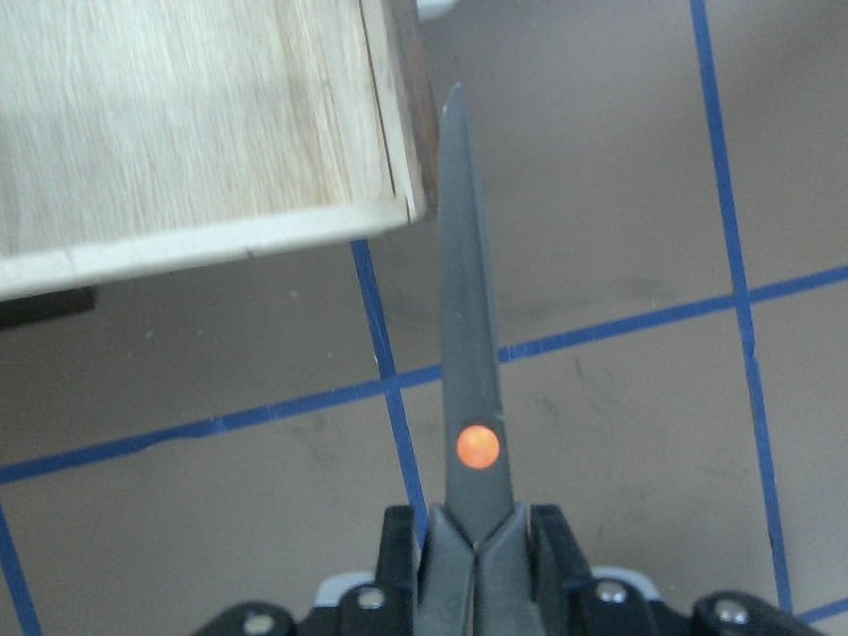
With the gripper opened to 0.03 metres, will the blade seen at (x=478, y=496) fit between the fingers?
yes

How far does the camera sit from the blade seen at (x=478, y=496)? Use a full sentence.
Seen from the camera, the blade seen at (x=478, y=496) lies at a depth of 149 millimetres.

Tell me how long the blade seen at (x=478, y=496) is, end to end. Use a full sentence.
Measured along its longest side, the blade seen at (x=478, y=496) is about 110 millimetres.

